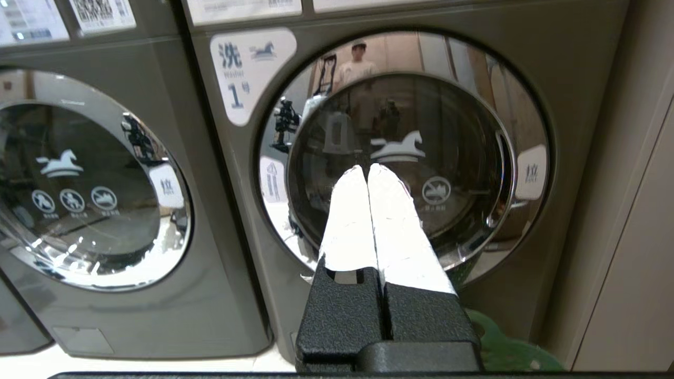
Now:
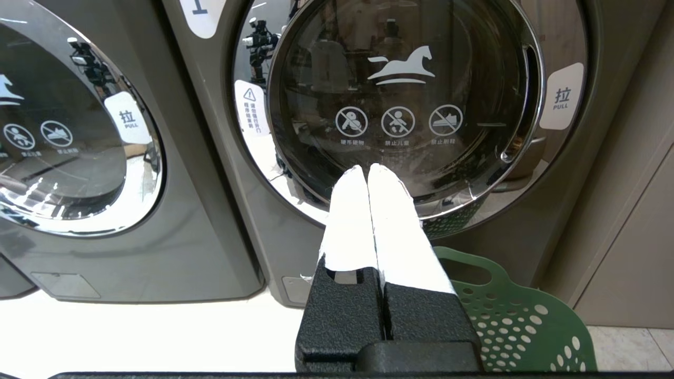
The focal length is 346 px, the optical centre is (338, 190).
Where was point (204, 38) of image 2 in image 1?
[239, 126]
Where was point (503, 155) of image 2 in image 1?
[489, 219]
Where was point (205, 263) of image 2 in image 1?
[218, 319]
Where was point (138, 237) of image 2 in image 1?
[156, 292]
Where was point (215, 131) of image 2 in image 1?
[239, 197]
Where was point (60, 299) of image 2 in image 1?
[73, 355]
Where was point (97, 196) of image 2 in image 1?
[127, 253]
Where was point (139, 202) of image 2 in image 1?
[163, 260]
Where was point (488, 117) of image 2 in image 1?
[472, 187]
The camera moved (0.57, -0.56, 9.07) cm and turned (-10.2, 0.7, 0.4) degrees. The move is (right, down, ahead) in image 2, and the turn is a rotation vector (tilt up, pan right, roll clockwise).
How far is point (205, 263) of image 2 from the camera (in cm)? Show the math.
Same point in image 1: (218, 319)
Lens distortion: small
Without the rotation = (218, 319) rotated by (10.2, -0.7, -0.4) degrees = (220, 254)
Parallax in x = 220 − 205 = 15 px
Pixels from centre = 220 − 338 = -118 px
Depth = (focal length × move right − pixels from centre × move ahead) ÷ parallax = (346 × 0.57 − (-118) × 9.07) ÷ 15 = (197.22 − (-1070.26)) ÷ 15 = 1267.48 ÷ 15 = 84.5 cm
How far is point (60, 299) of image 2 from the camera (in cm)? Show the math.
Same point in image 1: (73, 355)
Lens distortion: small
Without the rotation = (73, 355) rotated by (10.2, -0.7, -0.4) degrees = (85, 287)
Parallax in x = 85 − 60 = 25 px
Pixels from centre = 85 − 338 = -253 px
Depth = (focal length × move right − pixels from centre × move ahead) ÷ parallax = (346 × 0.57 − (-253) × 9.07) ÷ 25 = (197.22 − (-2294.71)) ÷ 25 = 2491.93 ÷ 25 = 99.7 cm
